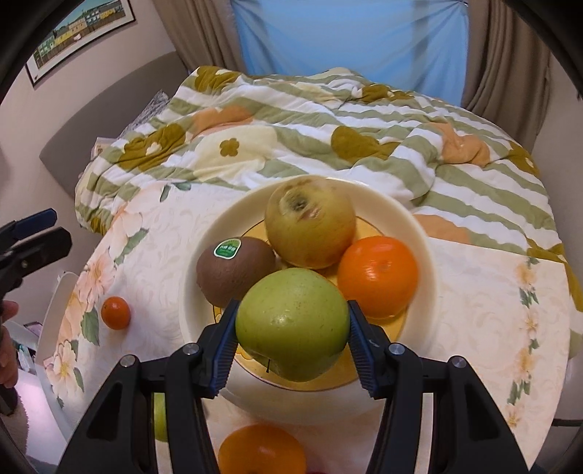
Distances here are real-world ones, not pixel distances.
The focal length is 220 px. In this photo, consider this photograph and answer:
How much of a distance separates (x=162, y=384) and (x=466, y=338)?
20.9 centimetres

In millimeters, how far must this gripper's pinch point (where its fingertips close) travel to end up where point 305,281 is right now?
36

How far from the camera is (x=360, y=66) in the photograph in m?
0.89

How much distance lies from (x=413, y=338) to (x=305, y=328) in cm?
9.0

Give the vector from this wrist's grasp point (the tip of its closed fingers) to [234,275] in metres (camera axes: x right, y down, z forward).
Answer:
(-0.041, -0.018, 0.022)

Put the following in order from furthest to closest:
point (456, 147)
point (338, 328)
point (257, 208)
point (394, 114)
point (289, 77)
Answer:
point (289, 77) > point (394, 114) > point (456, 147) > point (257, 208) > point (338, 328)

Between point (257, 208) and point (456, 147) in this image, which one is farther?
point (456, 147)

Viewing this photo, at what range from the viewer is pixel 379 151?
0.48 meters

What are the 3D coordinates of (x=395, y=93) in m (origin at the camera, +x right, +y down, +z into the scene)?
(0.445, -0.666, 0.711)

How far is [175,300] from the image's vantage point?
0.645 ft

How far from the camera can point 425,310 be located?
13.1cm

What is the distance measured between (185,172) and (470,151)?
35.31 inches

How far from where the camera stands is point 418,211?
41.3 cm

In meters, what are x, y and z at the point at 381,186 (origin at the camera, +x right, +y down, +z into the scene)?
(0.169, -0.119, 0.390)

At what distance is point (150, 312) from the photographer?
0.19m

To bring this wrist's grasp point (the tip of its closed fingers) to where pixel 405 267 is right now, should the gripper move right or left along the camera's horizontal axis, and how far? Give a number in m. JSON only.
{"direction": "right", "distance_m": 0.071}

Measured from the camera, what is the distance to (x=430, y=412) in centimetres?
11.1

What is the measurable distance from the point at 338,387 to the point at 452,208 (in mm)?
473

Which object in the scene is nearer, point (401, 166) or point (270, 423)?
point (270, 423)

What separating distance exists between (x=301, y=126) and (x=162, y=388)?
0.69 meters

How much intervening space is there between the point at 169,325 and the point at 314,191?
7.05 inches

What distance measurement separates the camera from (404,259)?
132 mm

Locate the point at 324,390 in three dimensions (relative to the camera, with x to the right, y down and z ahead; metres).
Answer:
(0.023, 0.099, 0.132)

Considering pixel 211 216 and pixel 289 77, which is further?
pixel 289 77

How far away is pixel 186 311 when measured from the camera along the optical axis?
15.5 centimetres

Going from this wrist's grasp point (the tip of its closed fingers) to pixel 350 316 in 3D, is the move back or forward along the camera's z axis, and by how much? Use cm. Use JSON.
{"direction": "back", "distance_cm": 3.0}

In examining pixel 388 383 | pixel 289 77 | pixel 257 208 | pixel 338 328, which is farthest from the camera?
pixel 289 77
